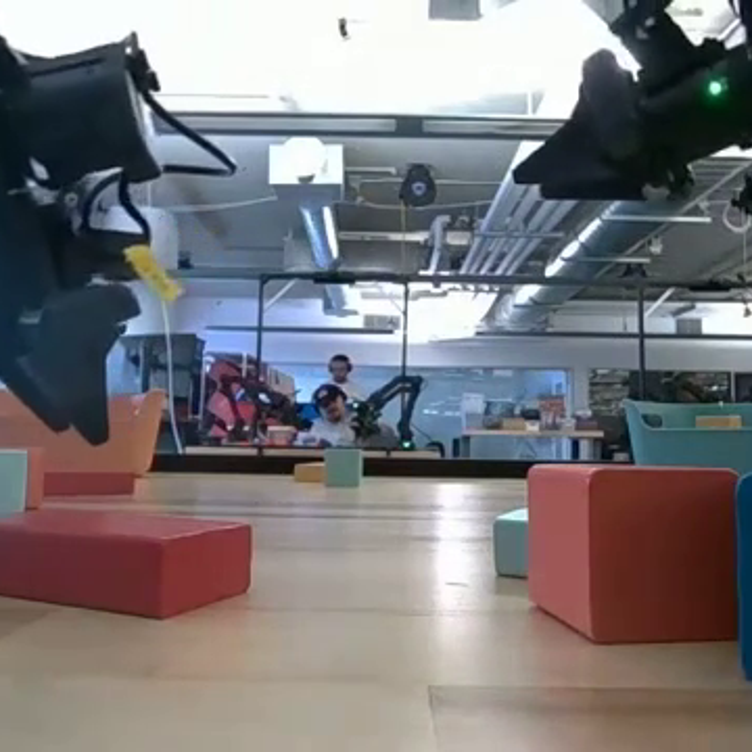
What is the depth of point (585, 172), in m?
0.439
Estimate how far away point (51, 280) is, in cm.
40.5
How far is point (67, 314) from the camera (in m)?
0.349
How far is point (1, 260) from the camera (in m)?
0.386
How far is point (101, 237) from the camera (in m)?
0.426
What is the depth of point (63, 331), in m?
0.348
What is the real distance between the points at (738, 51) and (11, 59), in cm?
41.8
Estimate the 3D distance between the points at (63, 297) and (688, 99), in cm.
38.1
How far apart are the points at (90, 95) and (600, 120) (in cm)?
28.1
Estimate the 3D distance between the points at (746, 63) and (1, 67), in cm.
42.5
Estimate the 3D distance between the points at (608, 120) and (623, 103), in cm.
1.1
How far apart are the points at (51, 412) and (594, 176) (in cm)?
39.4
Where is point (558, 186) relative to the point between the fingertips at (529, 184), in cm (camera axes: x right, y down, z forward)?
2.5, -0.2, 1.1
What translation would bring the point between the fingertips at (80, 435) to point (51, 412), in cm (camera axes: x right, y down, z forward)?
-2.5, -1.5, 1.2
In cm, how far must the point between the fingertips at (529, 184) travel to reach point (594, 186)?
4.8
